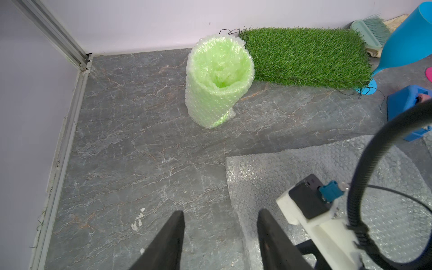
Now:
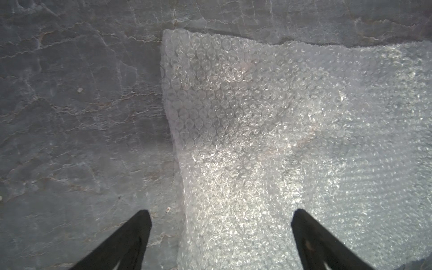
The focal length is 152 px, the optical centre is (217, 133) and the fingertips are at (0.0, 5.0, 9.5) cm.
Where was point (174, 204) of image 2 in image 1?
[235, 259]
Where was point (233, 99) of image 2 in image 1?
[262, 183]
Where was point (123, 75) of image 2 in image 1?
[204, 181]
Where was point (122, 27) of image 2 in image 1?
[203, 160]
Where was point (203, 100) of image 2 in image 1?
[246, 186]
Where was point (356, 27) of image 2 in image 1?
[317, 136]
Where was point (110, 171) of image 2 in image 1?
[198, 237]
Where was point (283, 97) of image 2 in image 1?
[289, 178]
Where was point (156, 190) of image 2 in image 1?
[224, 248]
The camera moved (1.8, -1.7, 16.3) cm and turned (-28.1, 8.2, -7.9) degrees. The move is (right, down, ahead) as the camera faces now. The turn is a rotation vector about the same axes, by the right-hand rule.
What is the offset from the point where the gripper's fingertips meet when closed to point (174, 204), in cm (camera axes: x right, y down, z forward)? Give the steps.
Same point in image 1: (235, 259)
Lens distortion: small, but non-square pixels can throw off triangulation
Depth by eye ≈ 17.1 cm
Right of the camera ≈ -4.9 cm
Down from the camera ≈ 7.5 cm
Offset = (right, down, depth) - fingertips = (-4.9, 7.5, 17.1) - (0.0, 5.0, 9.5) = (-4.9, 2.5, 7.6) cm
Between the fingers? no
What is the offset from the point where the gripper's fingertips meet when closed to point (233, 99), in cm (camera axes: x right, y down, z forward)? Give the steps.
Same point in image 1: (262, 183)
Lens distortion: small, but non-square pixels can throw off triangulation
Depth by eye ≈ 17.1 cm
Right of the camera ≈ 1.8 cm
Down from the camera ≈ -3.6 cm
Offset = (right, down, depth) - fingertips = (1.8, -3.6, 17.1) - (0.0, 5.0, 9.5) = (1.8, -8.6, 7.6) cm
Between the fingers? no
